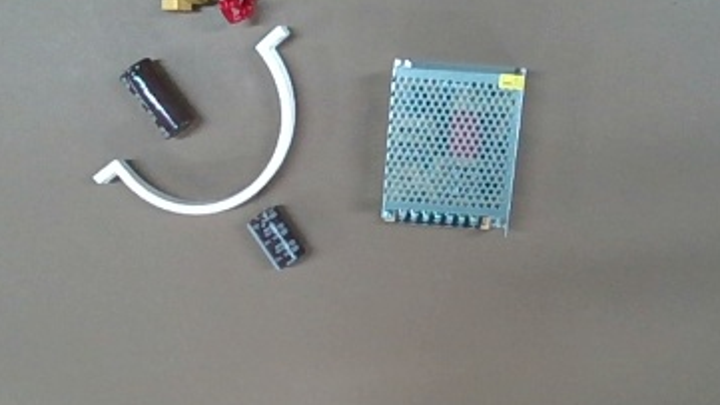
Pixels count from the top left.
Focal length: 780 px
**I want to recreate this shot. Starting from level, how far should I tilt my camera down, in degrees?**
80 degrees.

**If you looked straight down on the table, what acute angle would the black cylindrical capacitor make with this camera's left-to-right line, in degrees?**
54 degrees.

